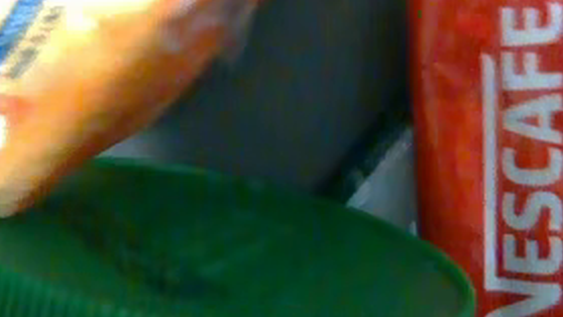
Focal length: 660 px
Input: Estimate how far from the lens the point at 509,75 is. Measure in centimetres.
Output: 9 centimetres.
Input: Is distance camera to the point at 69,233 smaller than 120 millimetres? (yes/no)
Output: Yes.
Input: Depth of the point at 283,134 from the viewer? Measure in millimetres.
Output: 114 millimetres.
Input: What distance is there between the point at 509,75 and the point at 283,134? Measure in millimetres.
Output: 38 millimetres.
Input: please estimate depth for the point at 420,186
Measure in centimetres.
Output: 10 centimetres.
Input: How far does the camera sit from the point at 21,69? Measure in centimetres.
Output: 7 centimetres.
